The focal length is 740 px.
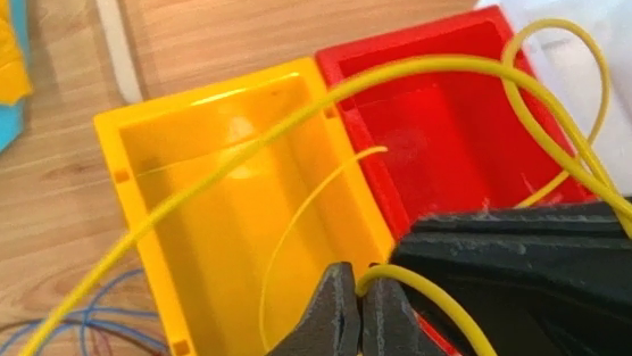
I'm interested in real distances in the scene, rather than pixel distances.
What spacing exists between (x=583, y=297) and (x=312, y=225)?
35.0 cm

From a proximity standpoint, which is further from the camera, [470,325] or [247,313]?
[247,313]

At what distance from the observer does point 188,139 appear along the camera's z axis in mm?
415

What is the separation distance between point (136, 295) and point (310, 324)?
33.6 centimetres

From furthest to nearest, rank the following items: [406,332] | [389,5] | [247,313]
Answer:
[389,5], [247,313], [406,332]

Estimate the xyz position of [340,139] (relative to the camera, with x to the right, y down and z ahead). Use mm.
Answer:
(14, -20, 393)

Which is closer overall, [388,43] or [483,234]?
[483,234]

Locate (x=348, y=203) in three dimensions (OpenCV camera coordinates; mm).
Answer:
(18, 14, 398)

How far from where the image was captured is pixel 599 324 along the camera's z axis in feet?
0.358

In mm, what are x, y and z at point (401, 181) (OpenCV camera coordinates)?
(56, 2, 472)

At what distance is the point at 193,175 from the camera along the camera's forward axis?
0.444 meters

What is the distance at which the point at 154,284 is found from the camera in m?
0.351

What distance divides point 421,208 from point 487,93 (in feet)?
0.284

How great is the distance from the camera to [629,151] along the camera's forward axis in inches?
20.05

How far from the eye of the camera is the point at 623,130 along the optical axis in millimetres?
514

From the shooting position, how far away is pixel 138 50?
18.62 inches

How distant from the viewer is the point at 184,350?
1.141 feet

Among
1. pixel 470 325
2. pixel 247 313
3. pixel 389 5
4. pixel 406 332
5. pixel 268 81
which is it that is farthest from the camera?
pixel 389 5

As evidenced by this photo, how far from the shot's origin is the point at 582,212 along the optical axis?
122 mm

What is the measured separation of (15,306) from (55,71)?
143 millimetres

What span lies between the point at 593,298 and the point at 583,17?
414mm

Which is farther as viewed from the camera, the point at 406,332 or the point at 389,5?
the point at 389,5

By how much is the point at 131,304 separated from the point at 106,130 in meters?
0.109
